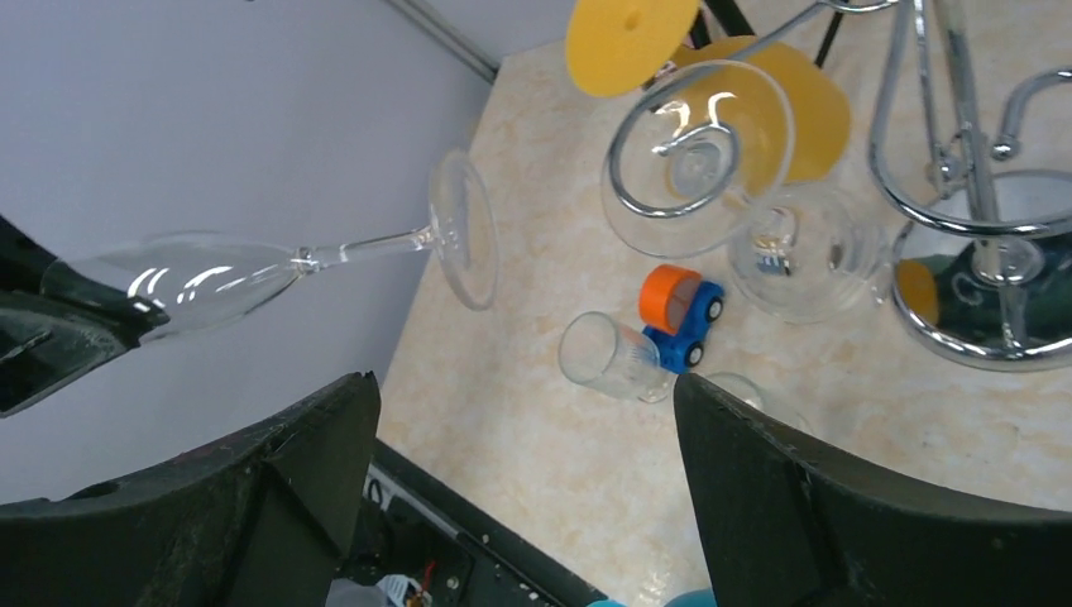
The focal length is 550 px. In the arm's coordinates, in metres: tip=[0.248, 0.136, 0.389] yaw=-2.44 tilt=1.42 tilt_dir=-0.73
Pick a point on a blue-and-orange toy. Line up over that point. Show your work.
Blue-and-orange toy: pixel (679, 296)
Where the gripper would land: (871, 519)
Gap right in the picture ≈ -0.094 m
Gap up in the picture ≈ 0.196 m
Picture right, in the arm's axes = (cos(yaw), sin(yaw)) = (cos(-2.44), sin(-2.44)) = (-0.764, -0.645)
Picture up, in the arm's axes = (-sin(yaw), cos(yaw)) = (0.645, -0.764)
Move = gap right · picture right + gap up · picture up = -0.094 · (-0.764, -0.645) + 0.196 · (0.645, -0.764) = (0.198, -0.089) m
New position = tip + move = (0.248, 0.136) + (0.198, -0.089) = (0.446, 0.047) m
Length of the move = √(0.198² + (-0.089)²) = 0.217 m
Lined up to begin with (within 0.02 m)? 0.217 ≥ 0.02, so no
